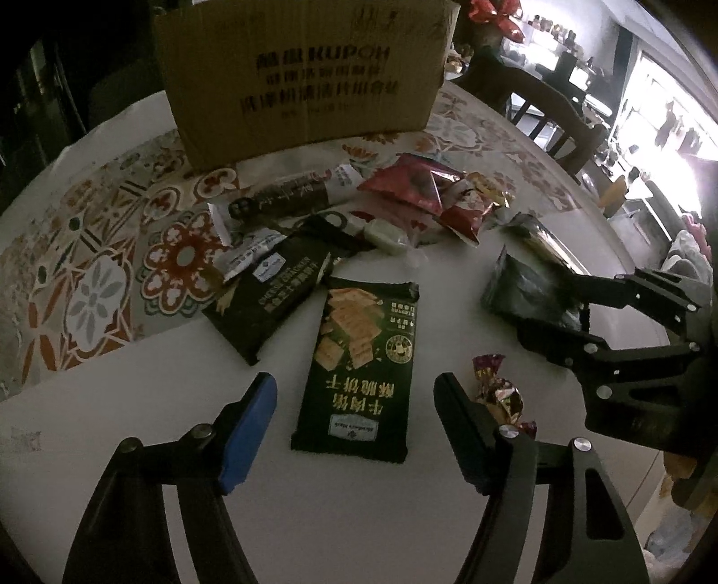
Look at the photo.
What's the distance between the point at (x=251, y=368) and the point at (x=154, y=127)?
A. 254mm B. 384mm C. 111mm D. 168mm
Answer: B
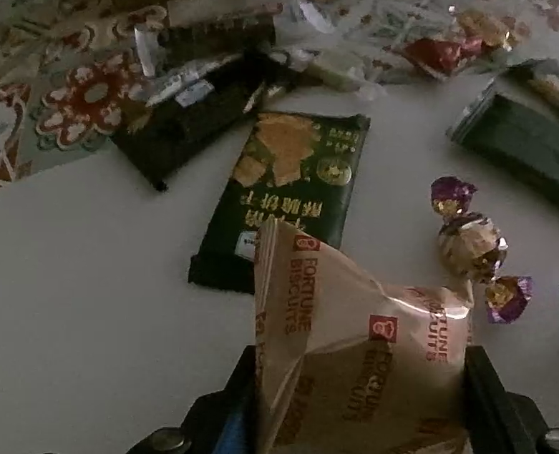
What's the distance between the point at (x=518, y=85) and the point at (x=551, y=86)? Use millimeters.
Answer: 20mm
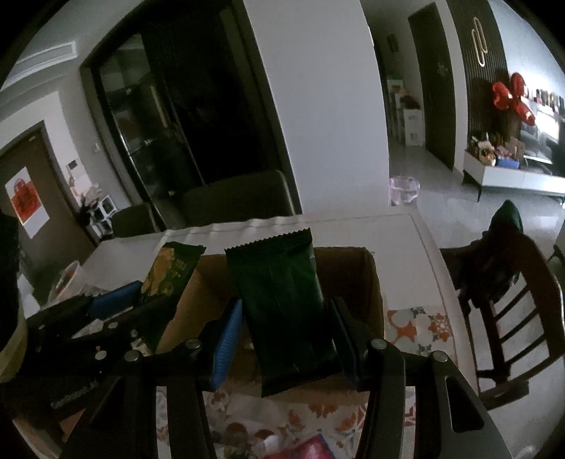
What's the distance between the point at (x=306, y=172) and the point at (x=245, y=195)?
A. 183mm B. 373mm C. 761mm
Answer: C
